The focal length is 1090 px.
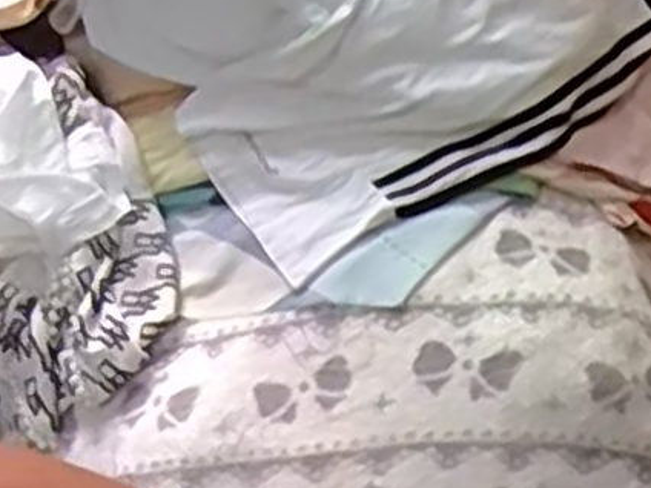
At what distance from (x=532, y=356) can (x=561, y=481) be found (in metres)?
0.081

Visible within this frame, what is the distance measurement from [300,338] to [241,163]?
158 mm

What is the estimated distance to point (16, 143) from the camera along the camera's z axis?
81.1 cm

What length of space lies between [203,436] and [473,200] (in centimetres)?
25.4

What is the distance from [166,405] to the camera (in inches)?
29.71

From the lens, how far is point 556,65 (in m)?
0.804

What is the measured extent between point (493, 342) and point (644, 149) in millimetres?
231

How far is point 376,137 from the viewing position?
2.616 feet

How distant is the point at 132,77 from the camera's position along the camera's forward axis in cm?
87.5

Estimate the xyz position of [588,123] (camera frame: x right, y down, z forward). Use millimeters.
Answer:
(201, -92, 837)

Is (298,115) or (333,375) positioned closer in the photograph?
(333,375)

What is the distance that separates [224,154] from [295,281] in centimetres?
12.9

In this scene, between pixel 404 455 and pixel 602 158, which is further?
pixel 602 158

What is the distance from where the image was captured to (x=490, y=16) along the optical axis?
806mm

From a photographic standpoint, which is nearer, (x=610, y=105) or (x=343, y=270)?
(x=343, y=270)

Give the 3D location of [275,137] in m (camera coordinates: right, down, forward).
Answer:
(-0.038, -0.081, 0.820)

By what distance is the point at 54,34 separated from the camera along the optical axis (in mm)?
896

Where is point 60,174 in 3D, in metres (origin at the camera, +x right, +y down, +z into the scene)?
(-0.199, -0.053, 0.811)

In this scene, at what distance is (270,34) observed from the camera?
80.2cm

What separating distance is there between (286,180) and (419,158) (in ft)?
0.335

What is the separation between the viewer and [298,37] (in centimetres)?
79.9
